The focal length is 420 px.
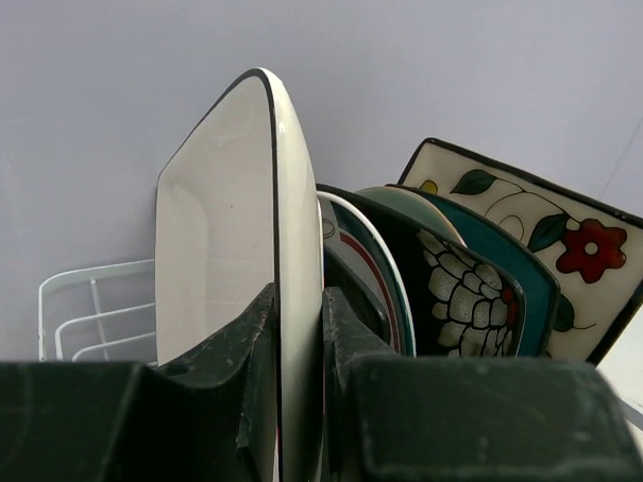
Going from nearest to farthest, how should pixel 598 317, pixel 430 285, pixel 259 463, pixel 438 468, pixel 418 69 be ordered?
pixel 438 468 → pixel 259 463 → pixel 430 285 → pixel 598 317 → pixel 418 69

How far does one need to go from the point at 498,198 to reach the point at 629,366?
31.7 cm

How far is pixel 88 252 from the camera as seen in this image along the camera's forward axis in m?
0.310

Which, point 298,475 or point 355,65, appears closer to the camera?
point 298,475

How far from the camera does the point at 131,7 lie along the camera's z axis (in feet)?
0.805

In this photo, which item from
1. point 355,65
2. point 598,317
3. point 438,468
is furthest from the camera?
point 355,65

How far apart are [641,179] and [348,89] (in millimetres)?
581

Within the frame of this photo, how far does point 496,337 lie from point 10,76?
0.288 meters

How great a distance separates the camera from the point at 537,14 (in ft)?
1.386

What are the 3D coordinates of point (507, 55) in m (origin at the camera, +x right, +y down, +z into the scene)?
(0.192, -0.192, 0.432)

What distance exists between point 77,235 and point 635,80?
2.328 ft

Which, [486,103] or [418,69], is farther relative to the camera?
[486,103]

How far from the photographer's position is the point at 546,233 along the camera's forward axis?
0.947ft

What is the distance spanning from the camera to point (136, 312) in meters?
0.353

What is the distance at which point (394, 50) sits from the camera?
0.359 meters

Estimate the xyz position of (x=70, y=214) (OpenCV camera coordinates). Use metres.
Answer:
(-0.175, -0.018, 0.289)

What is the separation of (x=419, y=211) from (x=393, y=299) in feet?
0.260

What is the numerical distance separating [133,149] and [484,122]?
0.366m

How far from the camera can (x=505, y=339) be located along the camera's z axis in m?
0.167

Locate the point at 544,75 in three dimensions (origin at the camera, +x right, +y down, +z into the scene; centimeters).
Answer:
(25.6, -19.0, 47.8)

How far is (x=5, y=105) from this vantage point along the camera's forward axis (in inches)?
9.35

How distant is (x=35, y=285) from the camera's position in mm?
298

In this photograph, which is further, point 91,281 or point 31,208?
point 91,281
